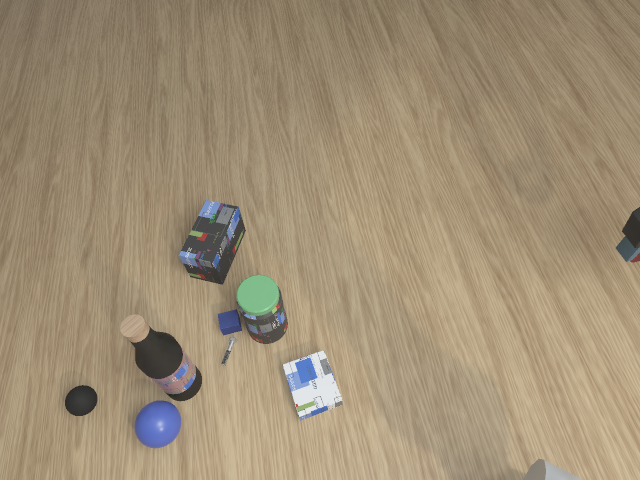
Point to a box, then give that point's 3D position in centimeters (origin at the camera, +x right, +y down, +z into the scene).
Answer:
[213, 242], at (-18.3, 0.4, 85.0)

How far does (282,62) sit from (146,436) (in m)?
0.90

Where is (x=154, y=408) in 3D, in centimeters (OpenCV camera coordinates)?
(-24.0, 24.4, 71.6)

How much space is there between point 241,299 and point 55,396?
0.35 meters

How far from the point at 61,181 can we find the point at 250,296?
57.6 cm

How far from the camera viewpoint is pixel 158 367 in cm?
66.2

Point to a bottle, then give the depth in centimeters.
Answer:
(162, 359), 65.9 centimeters

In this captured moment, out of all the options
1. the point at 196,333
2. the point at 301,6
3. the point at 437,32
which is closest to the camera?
the point at 196,333

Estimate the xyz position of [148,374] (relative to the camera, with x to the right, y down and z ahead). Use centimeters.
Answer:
(-23.4, 18.3, 67.4)

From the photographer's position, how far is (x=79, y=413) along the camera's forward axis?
0.75 m

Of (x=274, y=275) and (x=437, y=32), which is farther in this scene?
(x=437, y=32)

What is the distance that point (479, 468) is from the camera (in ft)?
2.34

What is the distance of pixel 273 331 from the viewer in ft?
2.59

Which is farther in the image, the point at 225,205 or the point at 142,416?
the point at 225,205

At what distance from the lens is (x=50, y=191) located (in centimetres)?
103.1

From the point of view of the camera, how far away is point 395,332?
831 millimetres

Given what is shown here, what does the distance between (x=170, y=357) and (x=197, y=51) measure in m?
0.88

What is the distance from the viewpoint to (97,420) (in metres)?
0.77

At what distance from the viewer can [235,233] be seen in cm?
90.3
